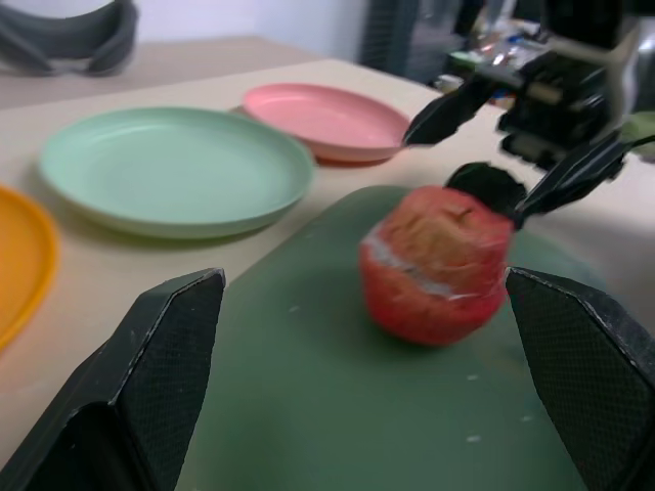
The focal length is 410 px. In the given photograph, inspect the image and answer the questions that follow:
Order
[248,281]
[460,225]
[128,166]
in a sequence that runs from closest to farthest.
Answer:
1. [460,225]
2. [248,281]
3. [128,166]

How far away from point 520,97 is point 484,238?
0.107 metres

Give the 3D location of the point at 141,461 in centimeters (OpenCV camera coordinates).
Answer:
(-2.9, 3.3, 6.1)

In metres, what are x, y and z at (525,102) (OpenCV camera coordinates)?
(0.114, -0.084, 0.233)

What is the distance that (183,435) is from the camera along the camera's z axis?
74 mm

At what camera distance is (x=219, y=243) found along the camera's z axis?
0.261m

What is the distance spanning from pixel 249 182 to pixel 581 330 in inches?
11.14

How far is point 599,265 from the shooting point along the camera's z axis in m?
0.305

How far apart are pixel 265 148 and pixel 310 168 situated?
6.4cm

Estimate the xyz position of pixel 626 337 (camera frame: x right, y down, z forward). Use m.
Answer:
(0.048, 0.015, 0.065)

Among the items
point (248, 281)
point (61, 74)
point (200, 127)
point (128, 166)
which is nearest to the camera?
point (248, 281)

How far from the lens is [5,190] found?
0.228 metres

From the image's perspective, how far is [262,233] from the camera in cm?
27.7

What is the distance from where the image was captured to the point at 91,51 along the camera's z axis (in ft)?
1.653

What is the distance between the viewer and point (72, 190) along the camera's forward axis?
26.2 centimetres

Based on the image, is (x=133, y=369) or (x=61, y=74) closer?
(x=133, y=369)

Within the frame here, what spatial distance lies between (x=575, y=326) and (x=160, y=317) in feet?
0.243

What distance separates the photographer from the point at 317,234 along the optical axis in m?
0.282

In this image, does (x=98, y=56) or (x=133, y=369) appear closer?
(x=133, y=369)

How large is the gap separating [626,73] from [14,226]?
1.115 ft

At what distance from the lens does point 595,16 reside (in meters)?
0.191

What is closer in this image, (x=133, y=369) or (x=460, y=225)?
(x=133, y=369)

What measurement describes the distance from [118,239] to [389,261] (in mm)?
167
